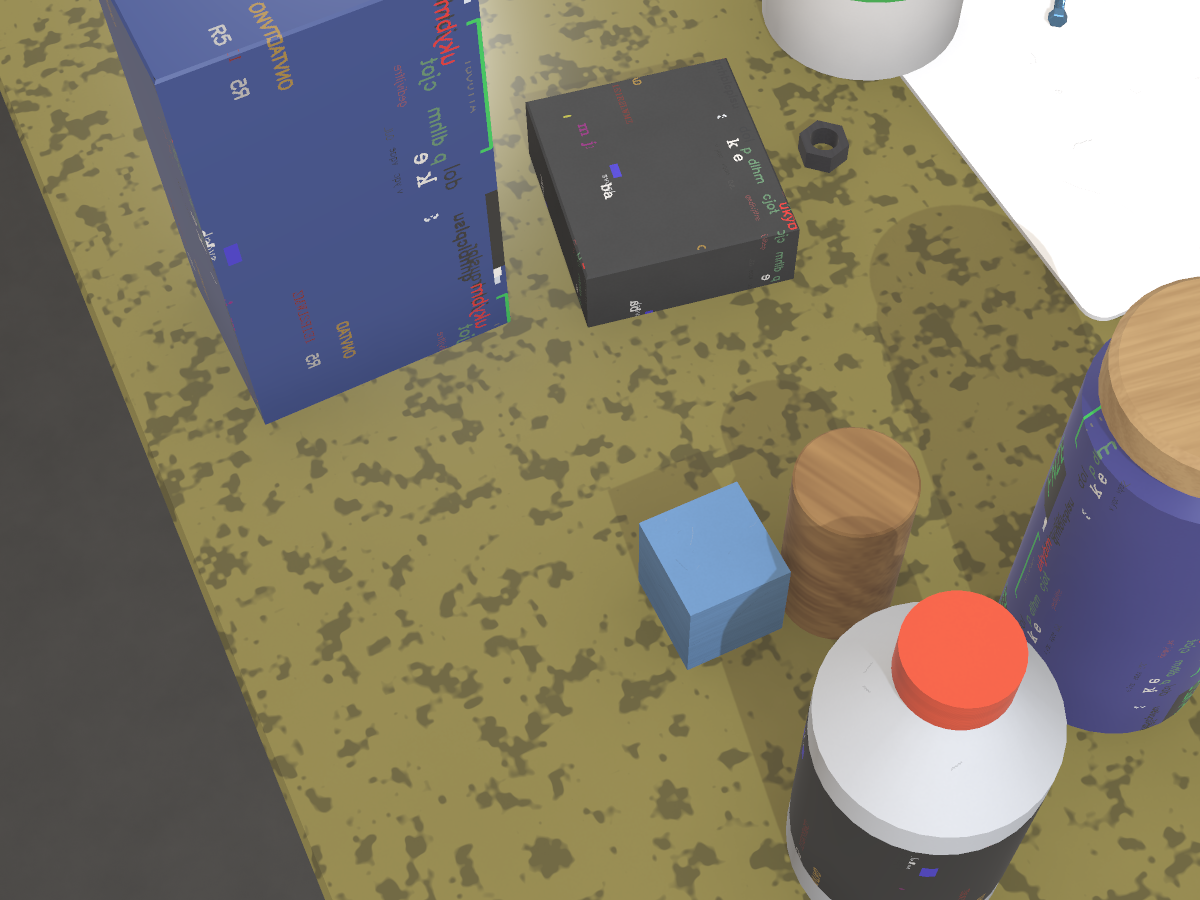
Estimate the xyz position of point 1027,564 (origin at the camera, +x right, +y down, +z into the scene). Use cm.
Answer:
(12.1, 3.2, 51.3)

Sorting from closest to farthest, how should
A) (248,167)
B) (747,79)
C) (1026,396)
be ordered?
(248,167), (1026,396), (747,79)

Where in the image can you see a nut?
[825, 137]

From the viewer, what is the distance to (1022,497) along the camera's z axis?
0.59 metres

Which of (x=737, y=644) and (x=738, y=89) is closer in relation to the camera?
(x=737, y=644)

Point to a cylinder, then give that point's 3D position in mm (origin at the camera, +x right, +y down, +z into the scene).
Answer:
(847, 528), at (69, 22, 508)

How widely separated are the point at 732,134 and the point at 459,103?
0.14 m

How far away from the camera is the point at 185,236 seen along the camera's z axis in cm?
59.1

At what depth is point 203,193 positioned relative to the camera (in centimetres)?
50.7

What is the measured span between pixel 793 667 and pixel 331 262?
0.19m

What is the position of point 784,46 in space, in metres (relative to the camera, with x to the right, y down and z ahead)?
(0.070, -0.153, 0.688)

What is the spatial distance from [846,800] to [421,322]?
0.771 ft

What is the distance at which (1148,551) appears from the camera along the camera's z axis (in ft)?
1.48

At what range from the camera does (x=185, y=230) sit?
1.901 ft

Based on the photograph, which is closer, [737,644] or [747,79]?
[737,644]

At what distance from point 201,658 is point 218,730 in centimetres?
7.0

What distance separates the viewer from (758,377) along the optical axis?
61.5 cm

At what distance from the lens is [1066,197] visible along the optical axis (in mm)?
651

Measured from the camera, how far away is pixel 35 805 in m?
1.50
